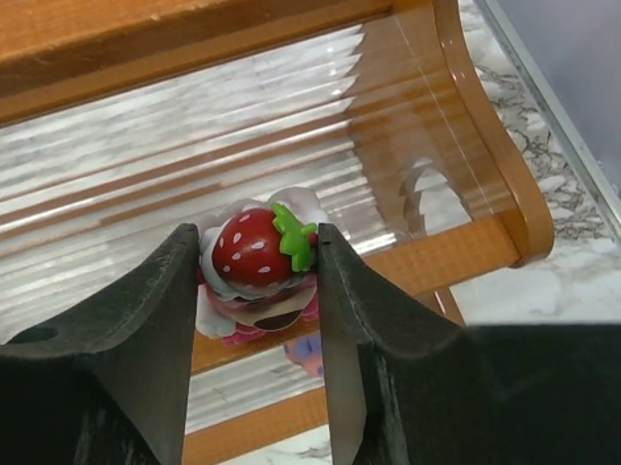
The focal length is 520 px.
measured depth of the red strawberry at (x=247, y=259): 12.9 cm
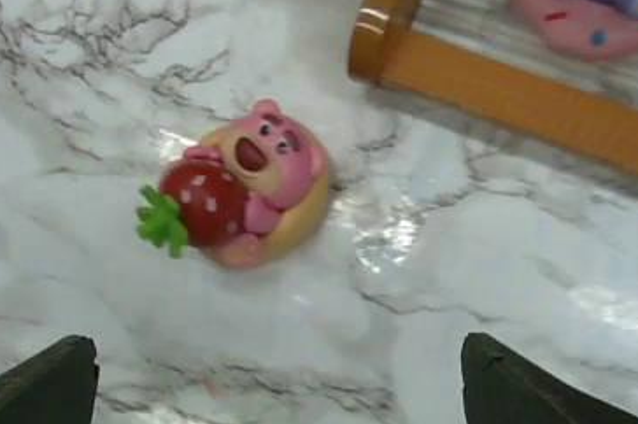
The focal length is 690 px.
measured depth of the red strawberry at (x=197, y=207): 22.4 cm
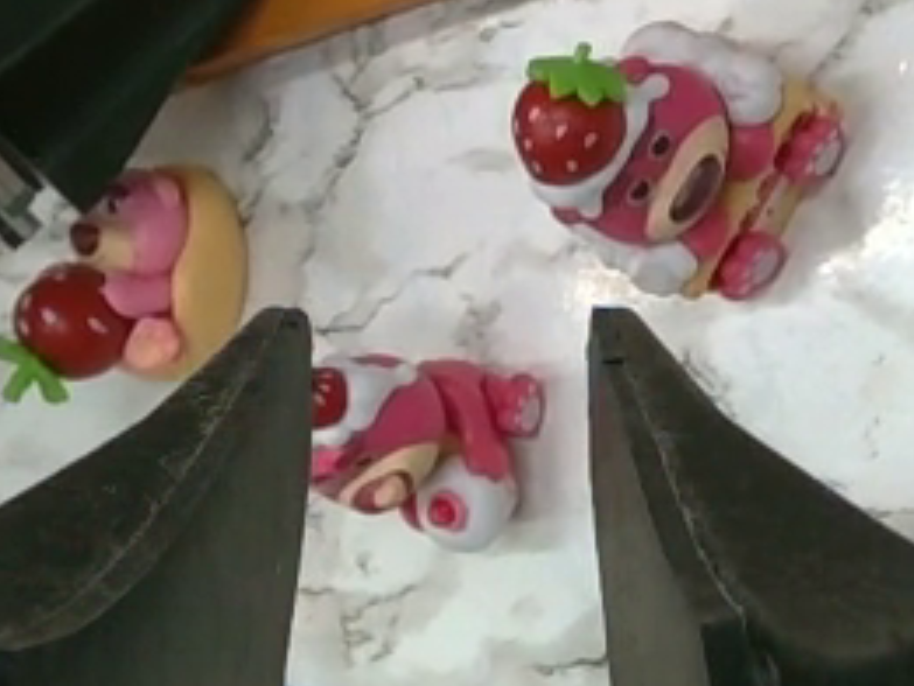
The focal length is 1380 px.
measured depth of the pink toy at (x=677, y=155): 25.9 cm
